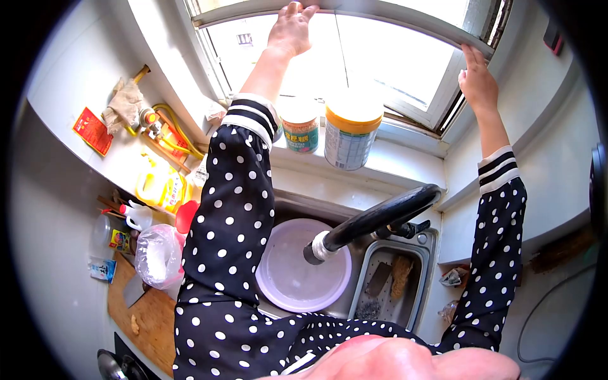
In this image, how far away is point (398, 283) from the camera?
21.72 inches

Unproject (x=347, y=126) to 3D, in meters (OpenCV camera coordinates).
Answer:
(0.077, -0.134, 0.364)

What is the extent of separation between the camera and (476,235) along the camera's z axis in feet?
0.626

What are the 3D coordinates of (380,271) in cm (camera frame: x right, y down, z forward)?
(25.6, 27.5, 61.3)

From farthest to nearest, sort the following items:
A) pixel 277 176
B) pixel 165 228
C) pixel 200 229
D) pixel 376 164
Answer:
pixel 277 176
pixel 376 164
pixel 165 228
pixel 200 229

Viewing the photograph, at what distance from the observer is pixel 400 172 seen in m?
0.529

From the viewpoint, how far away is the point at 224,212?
0.610 feet

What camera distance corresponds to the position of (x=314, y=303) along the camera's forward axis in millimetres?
593

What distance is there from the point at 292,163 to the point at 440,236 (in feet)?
1.790

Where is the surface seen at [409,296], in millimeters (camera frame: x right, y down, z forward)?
(347, 349, 528)

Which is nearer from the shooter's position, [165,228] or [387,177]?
[165,228]

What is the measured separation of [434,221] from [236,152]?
632 mm

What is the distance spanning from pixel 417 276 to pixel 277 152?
61.7cm

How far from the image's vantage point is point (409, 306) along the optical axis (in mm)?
501

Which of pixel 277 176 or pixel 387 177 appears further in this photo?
pixel 277 176

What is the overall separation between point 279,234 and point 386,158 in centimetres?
45.8

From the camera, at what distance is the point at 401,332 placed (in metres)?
0.194

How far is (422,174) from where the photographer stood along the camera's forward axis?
0.524 m

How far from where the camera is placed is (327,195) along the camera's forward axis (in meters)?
0.601

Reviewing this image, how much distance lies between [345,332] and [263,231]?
0.248 m

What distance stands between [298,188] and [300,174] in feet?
0.140

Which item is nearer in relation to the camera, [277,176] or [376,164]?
[376,164]

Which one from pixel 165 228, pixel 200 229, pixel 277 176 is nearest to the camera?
pixel 200 229
